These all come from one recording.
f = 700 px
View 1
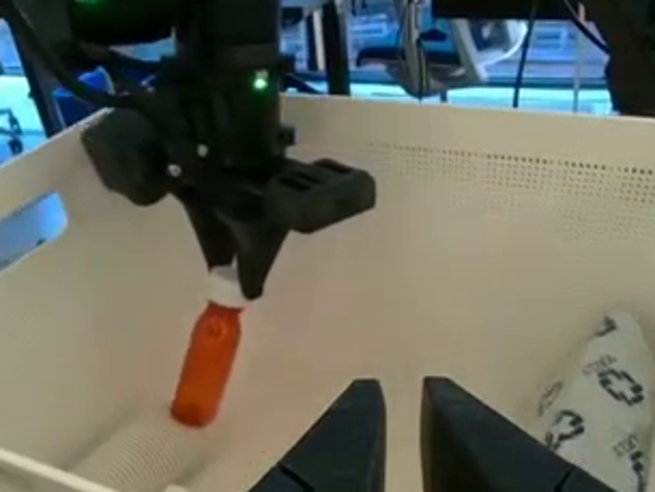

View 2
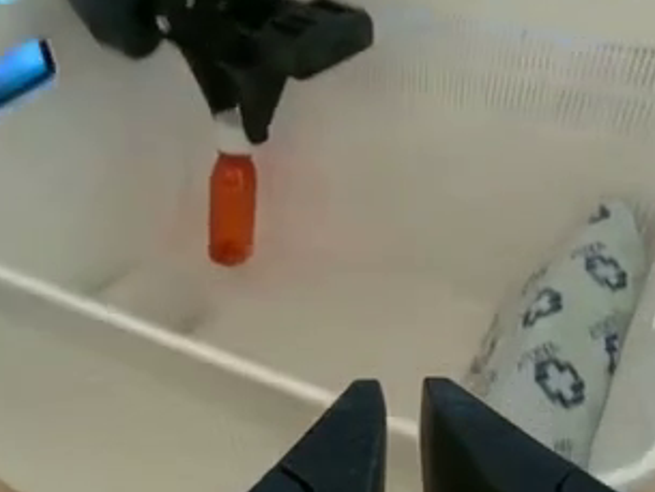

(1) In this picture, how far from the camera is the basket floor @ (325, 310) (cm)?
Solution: 47.7
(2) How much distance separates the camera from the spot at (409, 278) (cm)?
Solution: 49.2
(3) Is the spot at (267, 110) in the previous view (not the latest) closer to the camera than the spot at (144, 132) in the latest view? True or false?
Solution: true
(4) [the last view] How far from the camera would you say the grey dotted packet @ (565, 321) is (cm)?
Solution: 32.4
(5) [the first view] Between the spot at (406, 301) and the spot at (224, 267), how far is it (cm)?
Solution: 12.9
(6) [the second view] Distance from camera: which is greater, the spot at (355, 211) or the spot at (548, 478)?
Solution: spot at (355, 211)
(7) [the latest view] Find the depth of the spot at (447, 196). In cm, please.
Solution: 45.1
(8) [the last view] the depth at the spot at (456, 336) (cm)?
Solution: 45.4
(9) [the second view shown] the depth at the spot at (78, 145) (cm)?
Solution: 44.4
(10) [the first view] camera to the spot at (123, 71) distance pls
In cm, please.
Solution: 35.3
